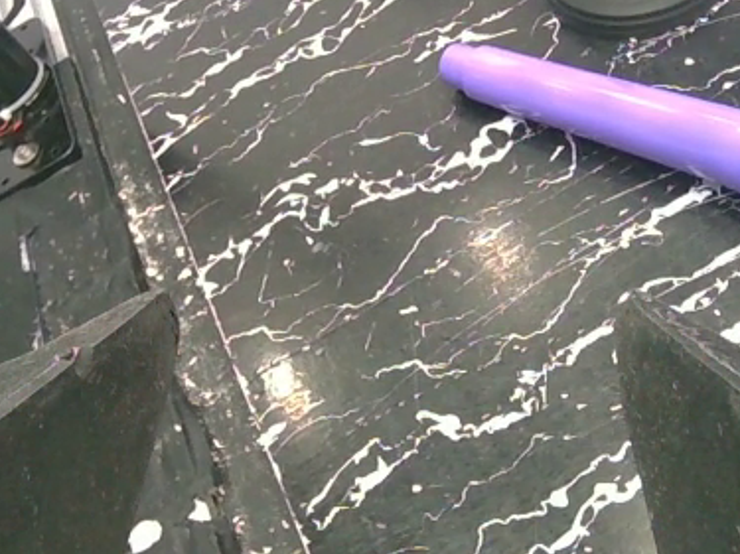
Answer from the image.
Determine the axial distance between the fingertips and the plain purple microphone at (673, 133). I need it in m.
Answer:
Around 0.173m.
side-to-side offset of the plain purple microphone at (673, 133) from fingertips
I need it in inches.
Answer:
5.0in to the right.
